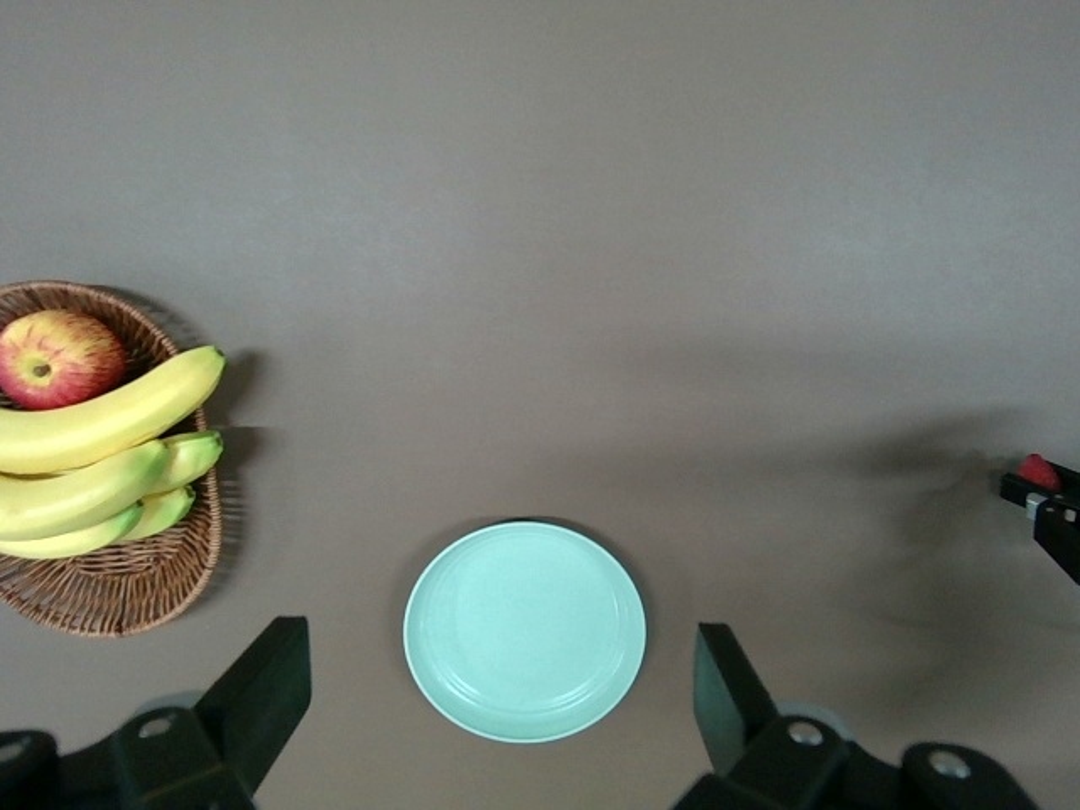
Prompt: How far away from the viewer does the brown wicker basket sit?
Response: ~53.6 cm.

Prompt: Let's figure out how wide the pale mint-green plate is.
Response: ~20.0 cm.

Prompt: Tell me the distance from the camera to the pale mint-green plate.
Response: ~55.7 cm.

